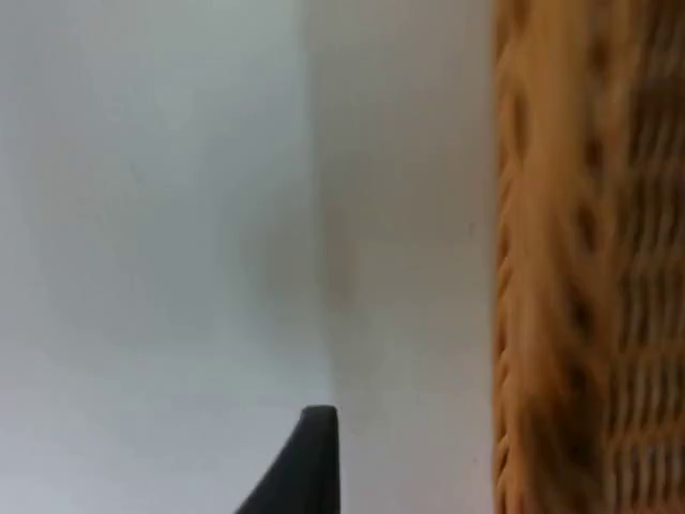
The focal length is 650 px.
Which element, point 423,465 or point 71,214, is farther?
point 423,465

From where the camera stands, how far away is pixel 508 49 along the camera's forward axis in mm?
165

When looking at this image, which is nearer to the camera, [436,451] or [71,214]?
[71,214]

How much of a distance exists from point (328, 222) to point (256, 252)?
0.78 inches

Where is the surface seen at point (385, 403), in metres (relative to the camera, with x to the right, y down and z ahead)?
(0.011, 0.037, 0.181)

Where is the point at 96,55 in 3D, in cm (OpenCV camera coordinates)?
(-5.4, -4.6, 14.4)

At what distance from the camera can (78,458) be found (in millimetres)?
162

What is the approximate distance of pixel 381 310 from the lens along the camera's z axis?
176mm

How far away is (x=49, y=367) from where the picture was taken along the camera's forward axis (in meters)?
0.16

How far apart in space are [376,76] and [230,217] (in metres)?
0.05

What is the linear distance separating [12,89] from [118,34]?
0.083 ft

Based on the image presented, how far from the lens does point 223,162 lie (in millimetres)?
157

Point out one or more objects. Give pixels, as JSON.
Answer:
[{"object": "basket wall", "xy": [578, 269]}]

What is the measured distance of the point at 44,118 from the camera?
0.473 feet

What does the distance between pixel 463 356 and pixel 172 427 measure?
0.265ft

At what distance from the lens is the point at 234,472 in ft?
0.57

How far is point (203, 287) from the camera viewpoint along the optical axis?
0.532 feet
